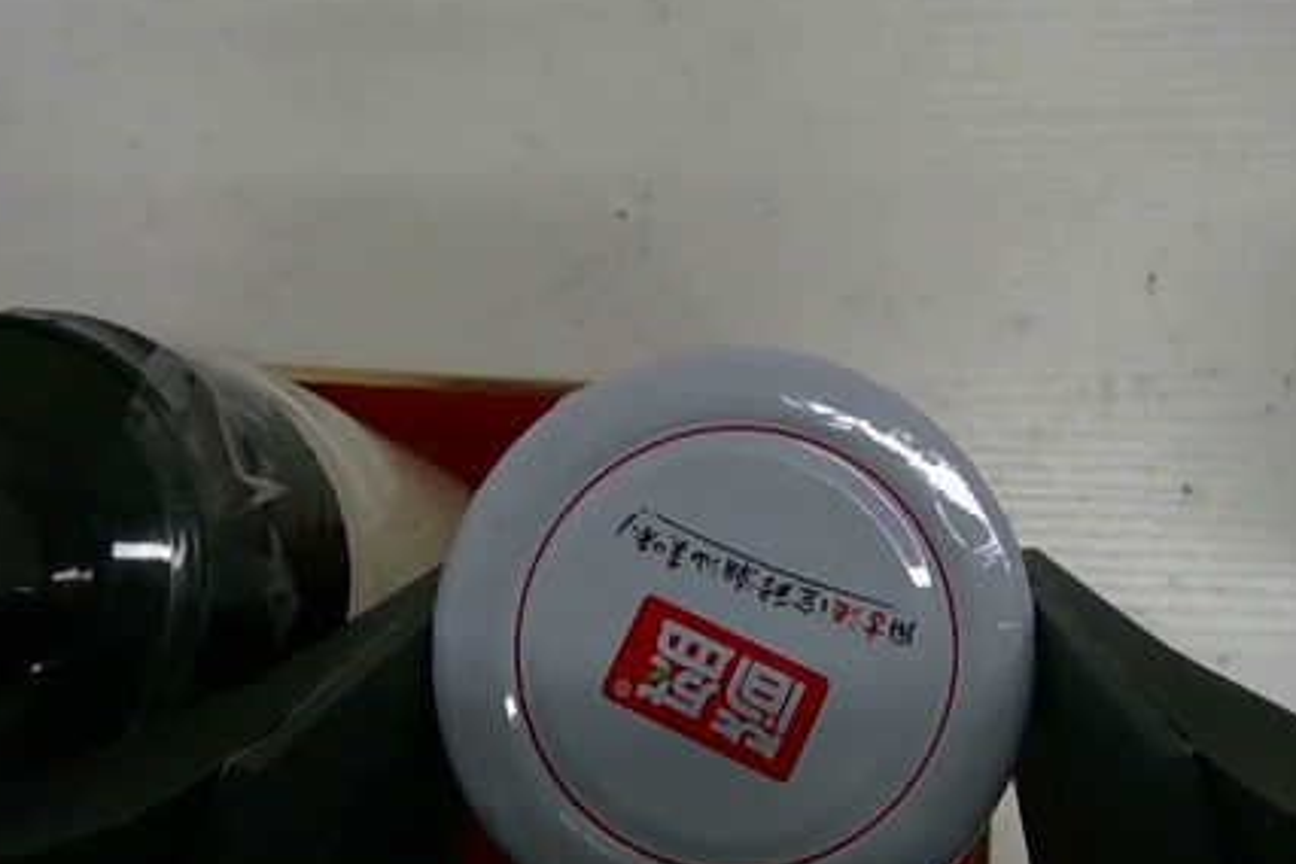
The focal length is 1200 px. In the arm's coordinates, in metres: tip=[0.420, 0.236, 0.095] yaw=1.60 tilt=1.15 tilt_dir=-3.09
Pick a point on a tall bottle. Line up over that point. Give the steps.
Tall bottle: pixel (80, 524)
Where the gripper would land: (744, 582)
Error right in the image ≈ -0.056 m
Error up in the image ≈ 0.000 m
Image right, in the arm's axes = (cos(yaw), sin(yaw)) = (cos(1.60), sin(1.60)) = (-0.029, 1.000)
Image up, in the arm's axes = (-sin(yaw), cos(yaw)) = (-1.000, -0.029)
Move = error right × image right + error up × image up = -0.056 × (-0.029, 1.000) + 0.000 × (-1.000, -0.029) = (0.002, -0.056) m
New position = tip + move = (0.420, 0.236) + (0.002, -0.056) = (0.422, 0.180) m
Length of the move = √(0.002² + (-0.056)²) = 0.056 m
Lined up before the move (within 0.02 m)? 0.056 ≥ 0.02, so no
